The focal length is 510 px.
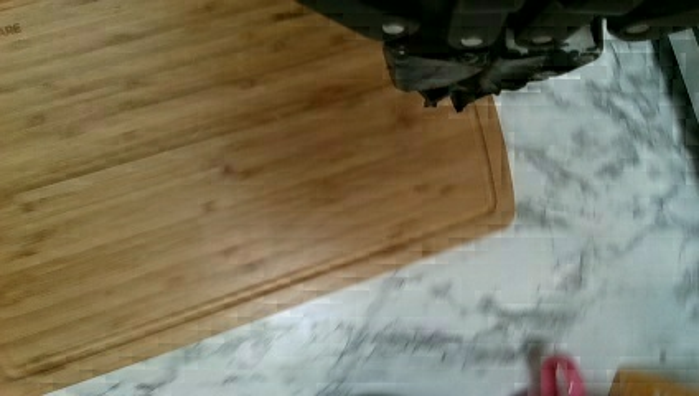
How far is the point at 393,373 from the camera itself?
39.6cm

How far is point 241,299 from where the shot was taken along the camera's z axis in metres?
0.37

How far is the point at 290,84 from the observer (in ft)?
1.29

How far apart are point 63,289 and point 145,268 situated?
0.183ft

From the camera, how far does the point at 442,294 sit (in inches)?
16.03

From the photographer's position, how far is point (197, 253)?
1.212ft

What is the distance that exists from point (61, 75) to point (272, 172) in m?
0.17

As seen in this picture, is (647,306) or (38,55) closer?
(38,55)

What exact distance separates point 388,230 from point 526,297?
0.13m

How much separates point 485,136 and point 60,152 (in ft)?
1.04

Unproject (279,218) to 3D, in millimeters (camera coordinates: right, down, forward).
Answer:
(-58, 20, 380)

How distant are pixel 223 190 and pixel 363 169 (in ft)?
0.35

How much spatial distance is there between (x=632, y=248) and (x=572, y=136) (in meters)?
0.11

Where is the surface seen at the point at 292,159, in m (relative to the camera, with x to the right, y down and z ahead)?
(-0.049, -0.025, 0.386)

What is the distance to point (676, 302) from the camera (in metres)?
0.44

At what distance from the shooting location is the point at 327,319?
39.1 centimetres

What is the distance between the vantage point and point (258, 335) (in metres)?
0.38

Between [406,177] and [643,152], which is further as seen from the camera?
[643,152]

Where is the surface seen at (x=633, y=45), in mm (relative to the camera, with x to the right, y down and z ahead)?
(252, -134, 465)

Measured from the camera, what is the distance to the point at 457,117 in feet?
1.34

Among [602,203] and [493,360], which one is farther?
[602,203]
